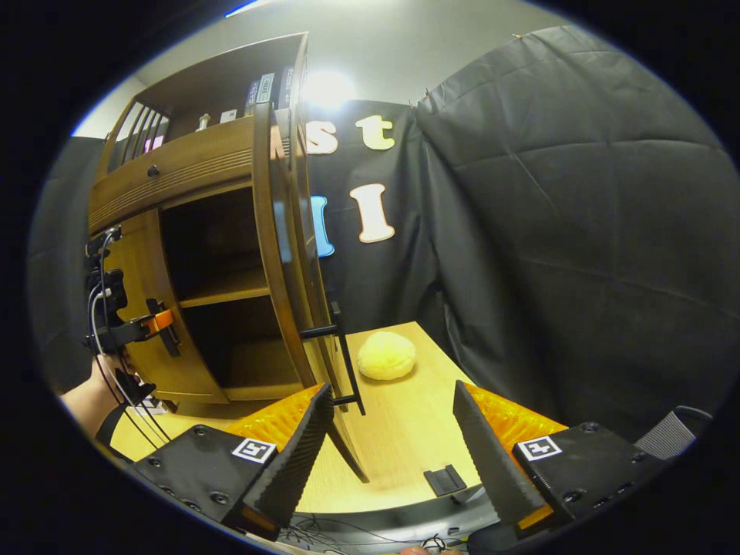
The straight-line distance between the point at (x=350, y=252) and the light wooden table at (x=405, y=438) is 88.1cm.
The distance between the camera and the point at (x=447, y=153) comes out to 90.0cm.
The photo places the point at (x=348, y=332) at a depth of 116.0cm.
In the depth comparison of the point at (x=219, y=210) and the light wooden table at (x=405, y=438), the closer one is the light wooden table at (x=405, y=438).
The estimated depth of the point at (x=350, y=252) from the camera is 111.1cm.
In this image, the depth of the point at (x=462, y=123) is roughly 75.2cm.
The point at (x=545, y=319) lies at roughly 59.9cm from the camera.
